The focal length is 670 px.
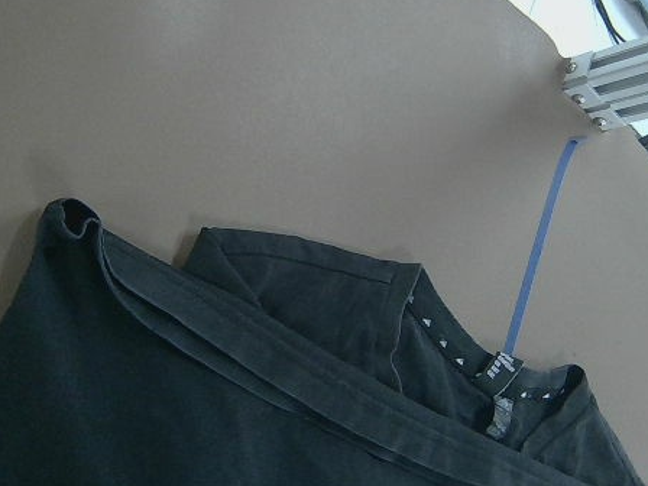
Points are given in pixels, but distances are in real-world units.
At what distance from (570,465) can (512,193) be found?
8.16 inches

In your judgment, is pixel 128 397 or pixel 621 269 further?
pixel 621 269

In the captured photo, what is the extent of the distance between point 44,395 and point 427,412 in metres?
0.231

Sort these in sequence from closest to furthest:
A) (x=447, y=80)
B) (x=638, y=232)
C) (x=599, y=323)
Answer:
1. (x=447, y=80)
2. (x=599, y=323)
3. (x=638, y=232)

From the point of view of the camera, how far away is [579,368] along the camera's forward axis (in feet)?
1.671

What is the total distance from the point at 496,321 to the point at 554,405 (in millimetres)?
84

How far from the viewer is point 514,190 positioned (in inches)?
19.74

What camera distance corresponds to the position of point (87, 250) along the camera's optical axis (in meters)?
0.314

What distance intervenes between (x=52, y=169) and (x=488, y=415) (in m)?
0.323

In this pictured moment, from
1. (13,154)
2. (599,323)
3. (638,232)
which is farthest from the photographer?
(638,232)

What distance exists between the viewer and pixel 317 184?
400 mm

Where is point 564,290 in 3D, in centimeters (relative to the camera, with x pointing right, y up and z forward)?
(18.8, -3.7, 52.8)

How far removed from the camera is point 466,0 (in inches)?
19.19

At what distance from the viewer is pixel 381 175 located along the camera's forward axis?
1.407ft

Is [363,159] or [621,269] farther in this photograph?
[621,269]

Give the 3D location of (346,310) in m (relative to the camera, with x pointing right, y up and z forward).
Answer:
(0.013, -0.040, 0.400)

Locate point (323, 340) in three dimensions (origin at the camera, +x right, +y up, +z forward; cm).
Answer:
(0.0, -5.7, 39.1)

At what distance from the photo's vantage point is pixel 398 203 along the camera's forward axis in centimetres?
43.6

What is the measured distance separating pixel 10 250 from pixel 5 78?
0.079 metres

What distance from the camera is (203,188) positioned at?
1.177 feet

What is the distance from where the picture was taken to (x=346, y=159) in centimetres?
41.4

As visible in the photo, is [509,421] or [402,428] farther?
[509,421]

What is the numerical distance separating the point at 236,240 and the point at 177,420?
3.79 inches
